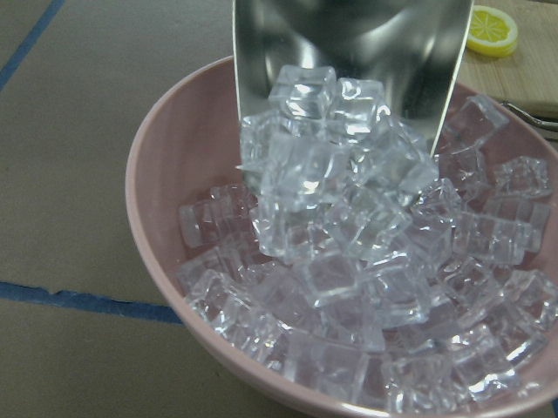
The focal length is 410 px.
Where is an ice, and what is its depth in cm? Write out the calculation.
Location: (521, 176)
Opposite edges: (519, 157), (524, 196)
Apparent span = √((524 − 519)² + (196 − 157)²) = 39 px
Physical span ≈ 2.1 cm
Distance = focal length × physical span / apparent span = 410 × 2.1 / 39 = 22.1 cm
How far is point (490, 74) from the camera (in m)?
0.365
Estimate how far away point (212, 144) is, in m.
0.223
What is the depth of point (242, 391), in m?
0.215
